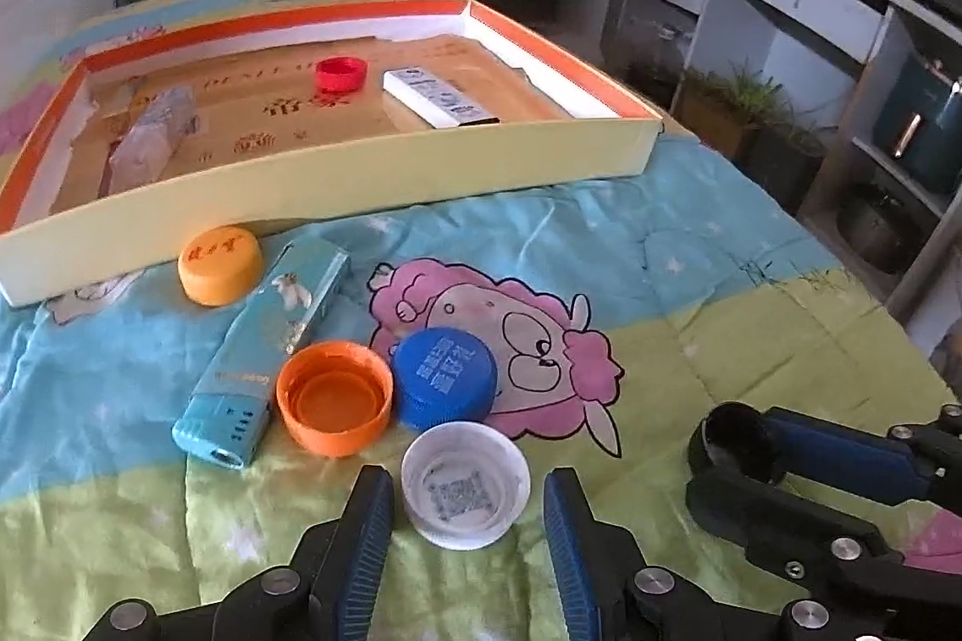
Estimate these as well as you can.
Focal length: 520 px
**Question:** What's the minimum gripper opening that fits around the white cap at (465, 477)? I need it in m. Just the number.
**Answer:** 0.030

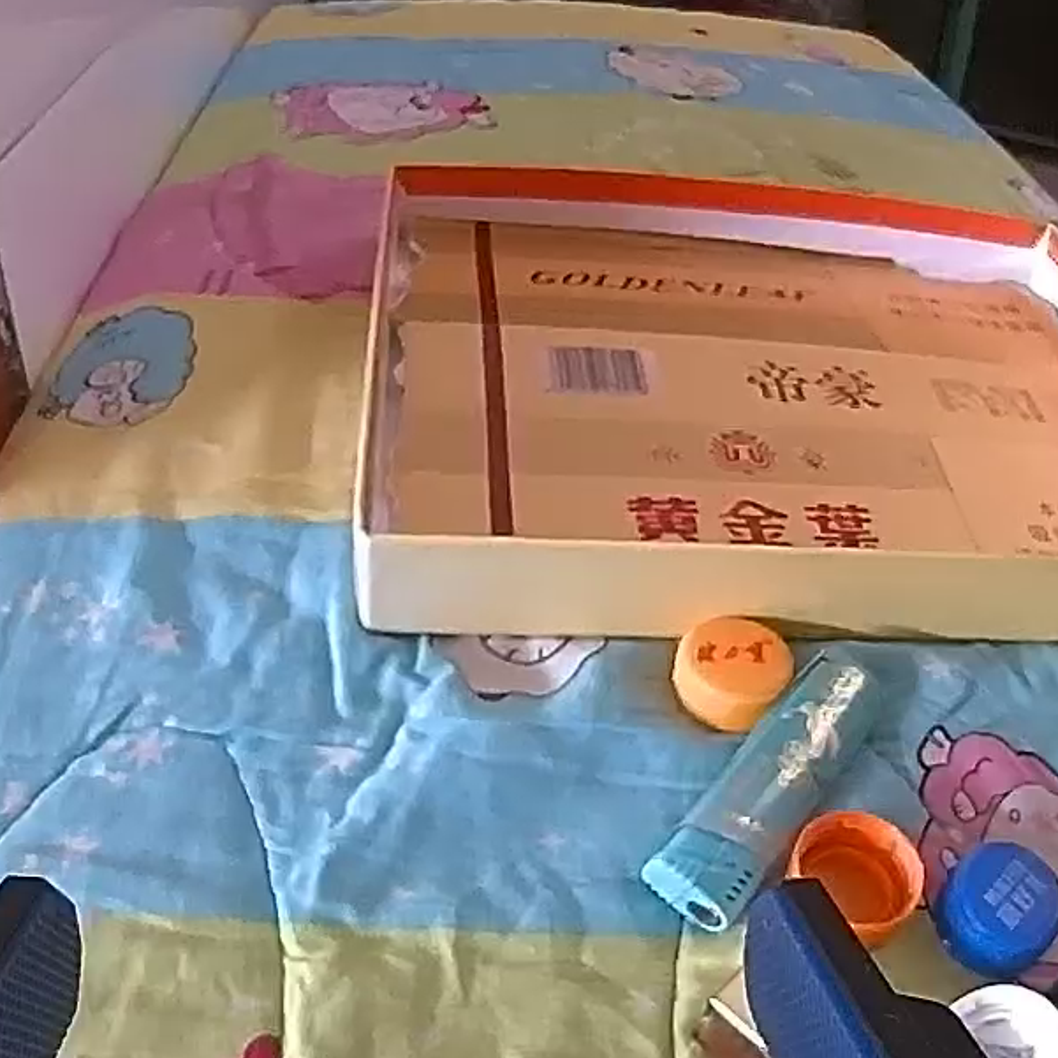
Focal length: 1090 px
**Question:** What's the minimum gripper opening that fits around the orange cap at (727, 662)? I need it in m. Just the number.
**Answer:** 0.027

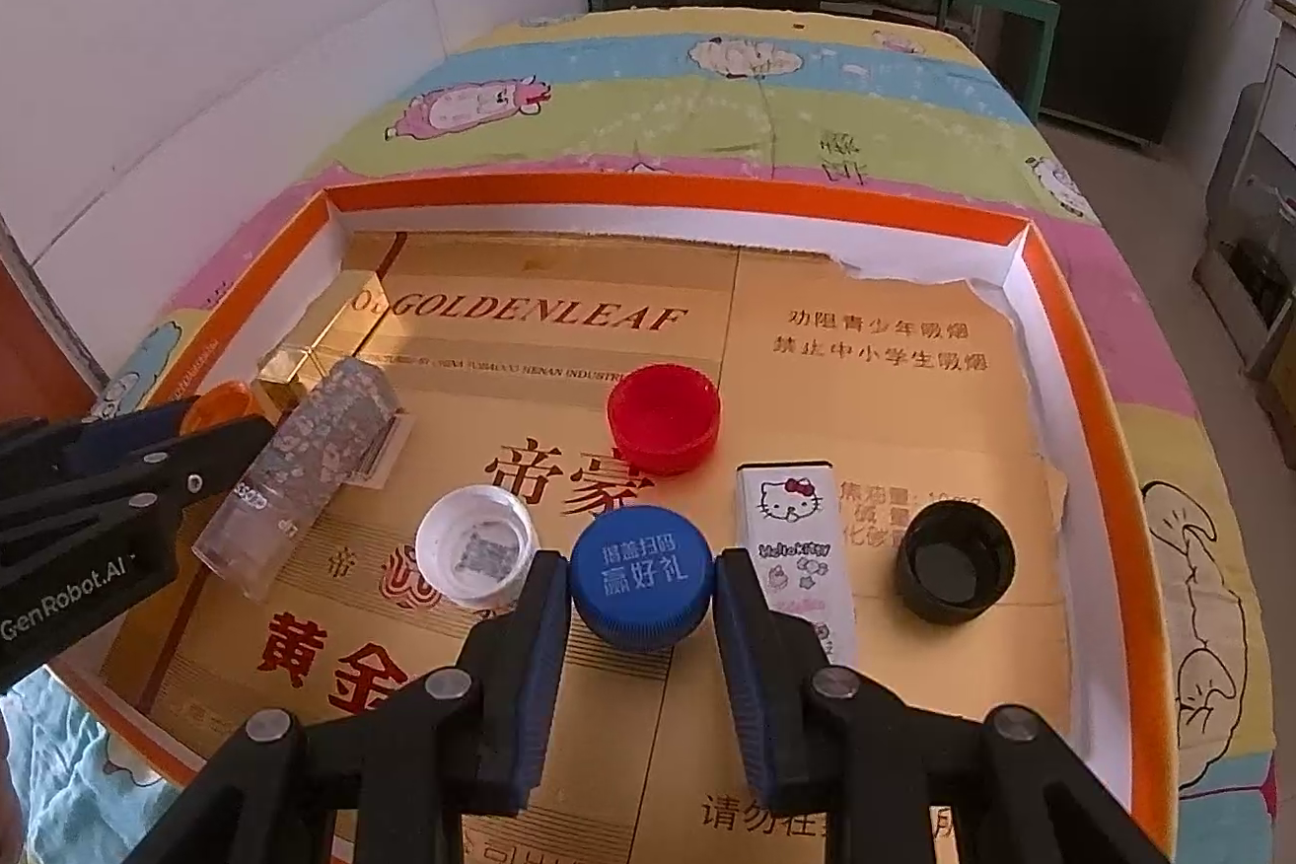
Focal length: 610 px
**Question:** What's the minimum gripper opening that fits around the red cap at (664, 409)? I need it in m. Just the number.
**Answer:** 0.030

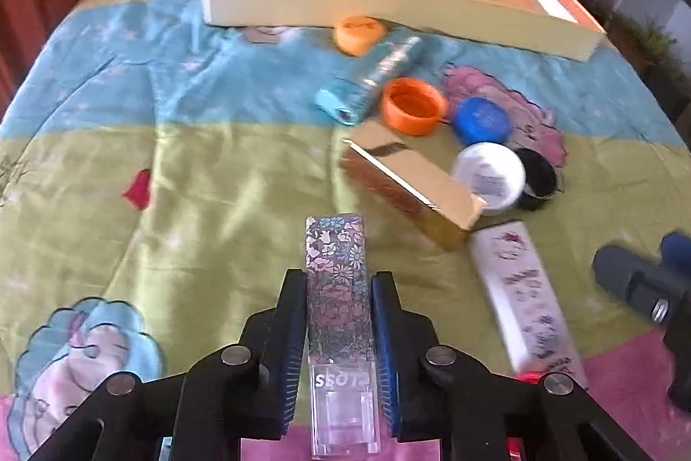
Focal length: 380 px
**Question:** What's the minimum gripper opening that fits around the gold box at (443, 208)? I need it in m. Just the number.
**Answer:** 0.023

